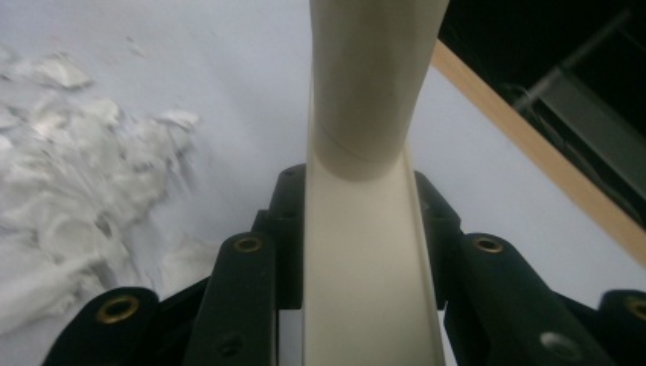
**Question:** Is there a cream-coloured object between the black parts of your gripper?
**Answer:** Yes, a cream-coloured object is between the black parts of the gripper.

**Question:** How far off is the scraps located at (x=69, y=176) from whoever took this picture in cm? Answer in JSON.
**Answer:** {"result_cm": 17.4}

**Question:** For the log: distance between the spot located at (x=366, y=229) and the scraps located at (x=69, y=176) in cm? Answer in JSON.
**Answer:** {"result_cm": 17.3}

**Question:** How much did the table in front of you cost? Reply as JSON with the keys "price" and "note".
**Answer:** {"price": null, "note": "I can't tell what the table cost from a photo."}

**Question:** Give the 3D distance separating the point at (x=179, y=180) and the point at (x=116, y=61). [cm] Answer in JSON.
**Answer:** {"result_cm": 10.4}

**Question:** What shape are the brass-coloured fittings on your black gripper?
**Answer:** They are round, like small rings.

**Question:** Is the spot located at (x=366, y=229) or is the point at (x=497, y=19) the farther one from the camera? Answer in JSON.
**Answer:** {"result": "point at (x=497, y=19)"}

